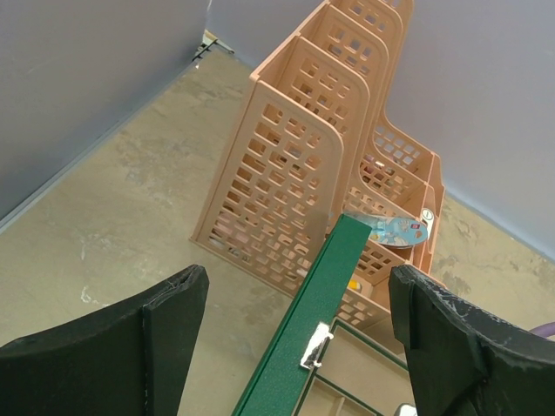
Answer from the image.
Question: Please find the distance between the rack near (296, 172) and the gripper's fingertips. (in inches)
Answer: about 7 inches

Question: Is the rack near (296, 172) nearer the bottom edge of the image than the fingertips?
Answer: no

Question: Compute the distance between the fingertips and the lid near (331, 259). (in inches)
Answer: about 5 inches

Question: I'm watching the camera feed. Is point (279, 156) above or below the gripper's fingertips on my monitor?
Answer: above

